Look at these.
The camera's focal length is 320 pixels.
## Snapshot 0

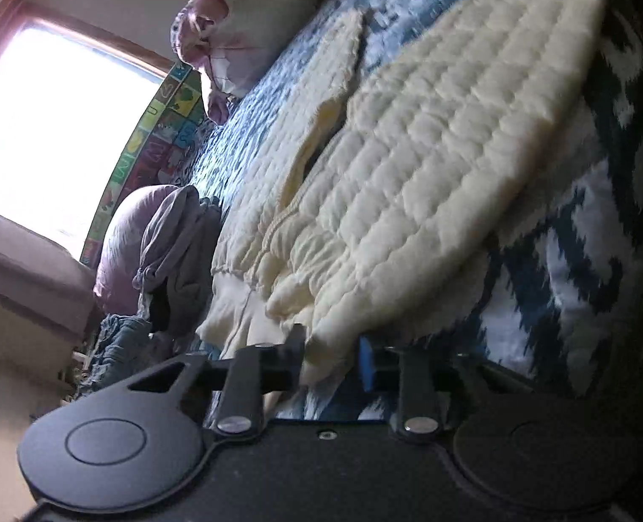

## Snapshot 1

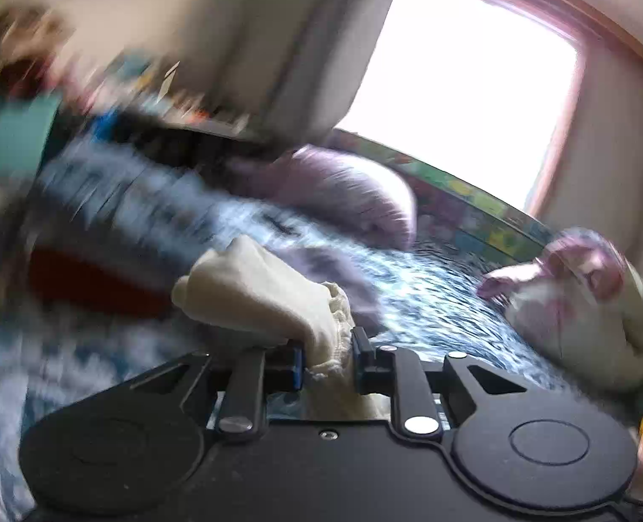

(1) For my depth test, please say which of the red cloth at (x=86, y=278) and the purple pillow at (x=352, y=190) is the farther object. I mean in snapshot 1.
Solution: The purple pillow.
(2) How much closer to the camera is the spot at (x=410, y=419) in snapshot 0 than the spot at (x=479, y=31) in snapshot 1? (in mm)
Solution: 1257 mm.
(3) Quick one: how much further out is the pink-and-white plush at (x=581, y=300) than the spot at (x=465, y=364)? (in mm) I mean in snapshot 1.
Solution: About 558 mm.
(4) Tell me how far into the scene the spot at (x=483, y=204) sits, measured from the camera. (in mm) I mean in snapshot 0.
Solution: About 110 mm.
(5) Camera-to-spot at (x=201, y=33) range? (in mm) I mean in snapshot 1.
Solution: About 1449 mm.
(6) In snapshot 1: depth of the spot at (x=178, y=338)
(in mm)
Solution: About 314 mm.
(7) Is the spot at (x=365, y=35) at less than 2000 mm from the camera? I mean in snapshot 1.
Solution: Yes.
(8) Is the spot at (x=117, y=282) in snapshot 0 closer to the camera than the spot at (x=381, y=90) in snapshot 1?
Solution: Yes.
